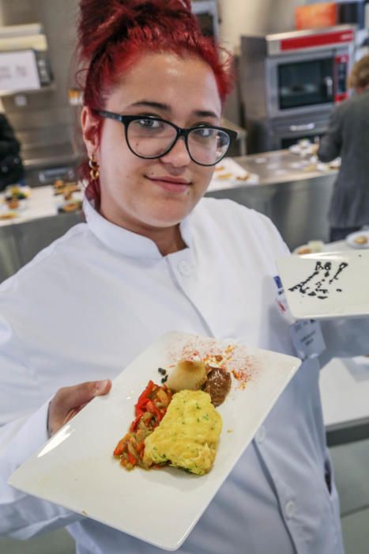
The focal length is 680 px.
* **the black framed eyeglasses depth (from camera):** 695 mm.
* **the yellow potato omelette distance to camera:** 637 mm.
* **the white rectangular plate at (111, 418) distance to camera:** 646 mm.
* **est. distance pixel (77, 279) to the white rectangular plate at (111, 418):** 166 mm.
* **range to pixel (85, 51):** 719 mm.
